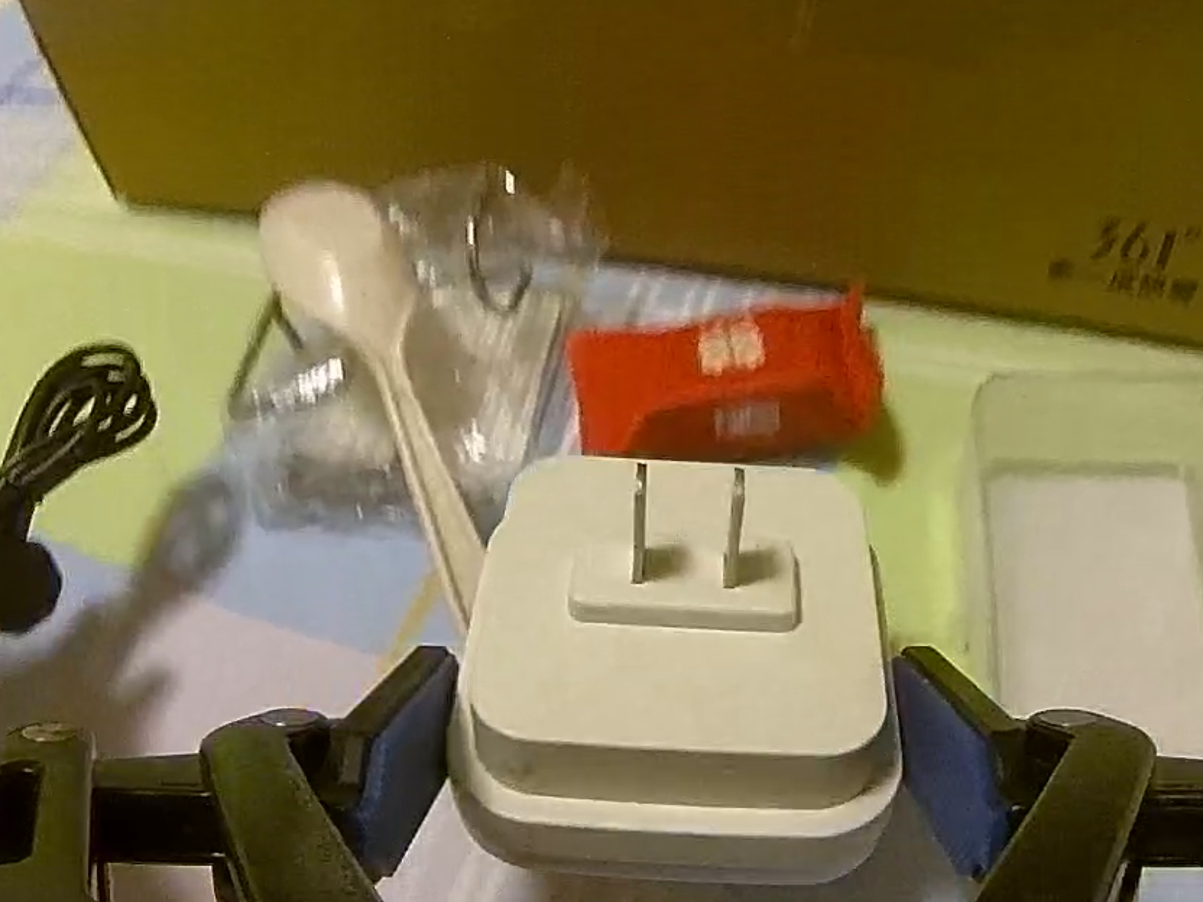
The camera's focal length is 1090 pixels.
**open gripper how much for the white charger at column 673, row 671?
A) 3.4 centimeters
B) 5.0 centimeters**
B

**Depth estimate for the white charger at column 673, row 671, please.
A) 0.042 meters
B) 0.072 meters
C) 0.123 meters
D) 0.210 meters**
C

